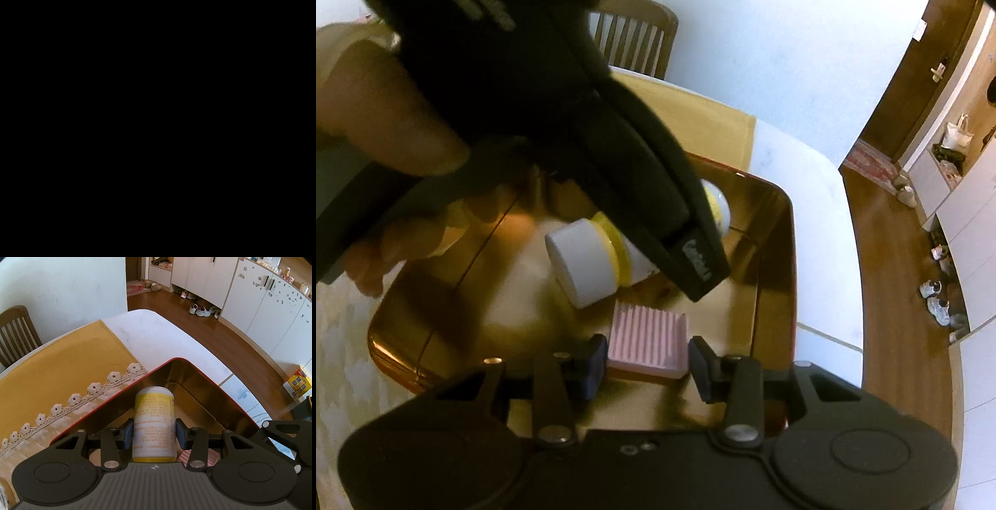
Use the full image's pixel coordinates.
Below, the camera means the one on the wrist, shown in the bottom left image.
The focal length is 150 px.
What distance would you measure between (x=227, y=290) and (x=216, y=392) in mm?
1787

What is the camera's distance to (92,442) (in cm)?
8.7

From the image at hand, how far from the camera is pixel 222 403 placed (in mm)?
154

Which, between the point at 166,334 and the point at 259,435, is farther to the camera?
the point at 166,334

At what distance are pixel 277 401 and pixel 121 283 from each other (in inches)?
68.85

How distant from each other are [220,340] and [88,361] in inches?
61.09

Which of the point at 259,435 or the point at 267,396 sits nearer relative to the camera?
the point at 259,435

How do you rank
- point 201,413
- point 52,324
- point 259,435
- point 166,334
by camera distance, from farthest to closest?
1. point 52,324
2. point 166,334
3. point 201,413
4. point 259,435

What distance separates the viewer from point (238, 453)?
0.061 metres

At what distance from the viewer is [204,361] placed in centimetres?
25.8

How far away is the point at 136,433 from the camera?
124 millimetres

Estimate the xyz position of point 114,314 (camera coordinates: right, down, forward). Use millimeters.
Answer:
(-313, -575, 1020)

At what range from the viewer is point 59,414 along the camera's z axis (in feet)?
0.595

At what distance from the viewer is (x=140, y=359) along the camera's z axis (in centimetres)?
24.5

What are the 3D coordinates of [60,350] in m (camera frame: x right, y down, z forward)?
(-0.193, -0.075, 0.247)

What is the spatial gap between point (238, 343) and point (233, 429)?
1.677m

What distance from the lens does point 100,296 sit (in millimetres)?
831

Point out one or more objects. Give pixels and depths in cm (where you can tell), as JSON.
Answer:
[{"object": "pink ribbed block", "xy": [211, 457]}, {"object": "red tin box", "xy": [220, 390], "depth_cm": 14.6}, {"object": "worktop", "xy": [160, 334], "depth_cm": 28.7}, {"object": "lace-edged yellow cloth", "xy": [64, 366]}, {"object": "white-and-yellow bottle", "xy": [154, 422], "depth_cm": 12.3}]
